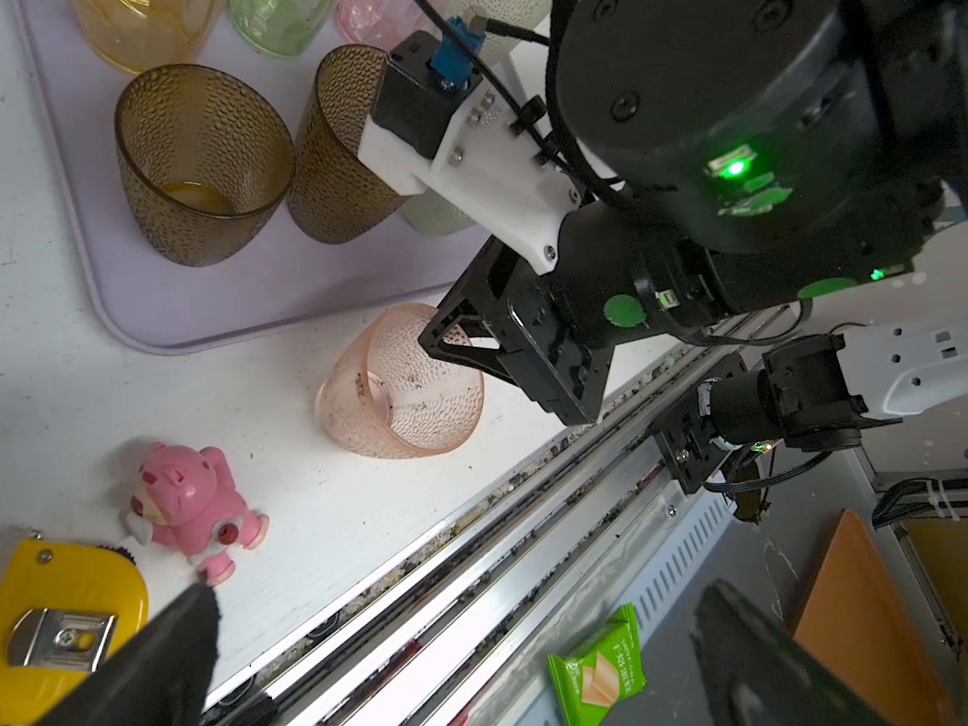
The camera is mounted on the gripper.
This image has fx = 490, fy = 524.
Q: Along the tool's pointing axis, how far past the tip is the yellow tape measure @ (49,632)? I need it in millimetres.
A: 59 mm
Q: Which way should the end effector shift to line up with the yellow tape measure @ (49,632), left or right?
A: left
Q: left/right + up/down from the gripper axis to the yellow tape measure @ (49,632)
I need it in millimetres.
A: 154 mm left / 94 mm down
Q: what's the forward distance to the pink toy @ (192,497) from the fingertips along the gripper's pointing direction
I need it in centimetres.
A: 10.2 cm
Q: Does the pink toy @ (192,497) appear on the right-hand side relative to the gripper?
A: no
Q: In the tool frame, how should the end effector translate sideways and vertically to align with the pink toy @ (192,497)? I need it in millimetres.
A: 115 mm left / 73 mm down
